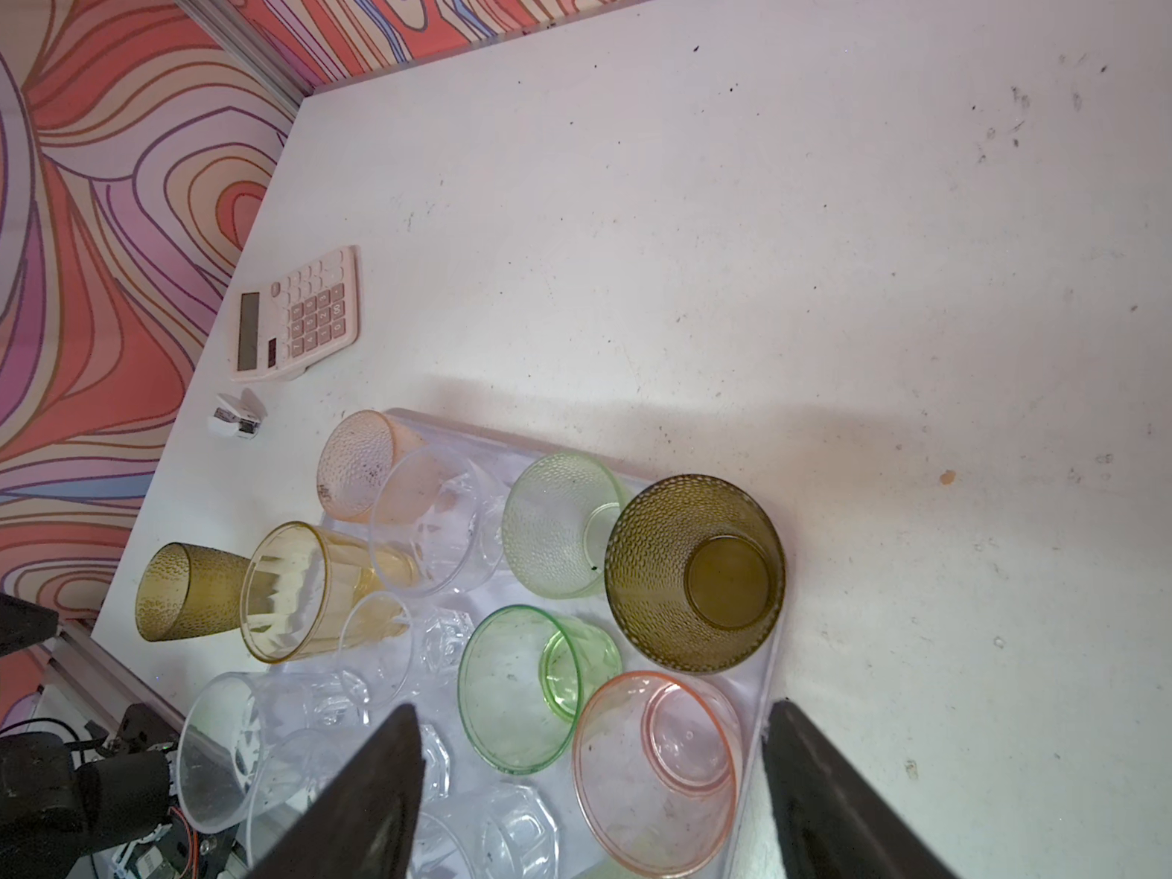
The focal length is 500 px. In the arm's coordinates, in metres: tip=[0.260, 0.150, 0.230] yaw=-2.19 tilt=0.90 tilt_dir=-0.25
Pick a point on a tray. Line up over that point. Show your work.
Tray: pixel (497, 451)
Where the gripper would land: (744, 670)
Offset right in the image: about -0.170 m
Offset up in the image: about 0.147 m
Image right, in the arm's axes = (cos(yaw), sin(yaw)) = (cos(-2.19), sin(-2.19)) = (-0.580, -0.814)
Image up, in the arm's axes = (-sin(yaw), cos(yaw)) = (0.814, -0.580)
Move = offset right * image right + offset up * image up = -0.170 * (-0.580, -0.814) + 0.147 * (0.814, -0.580) = (0.218, 0.053) m
Target = tip + move = (0.260, 0.150) + (0.218, 0.053) = (0.478, 0.203) m
Length of the move = sqrt(0.218^2 + 0.053^2) = 0.224 m
Lined up to begin with (within 0.02 m)? 0.224 >= 0.02, so no
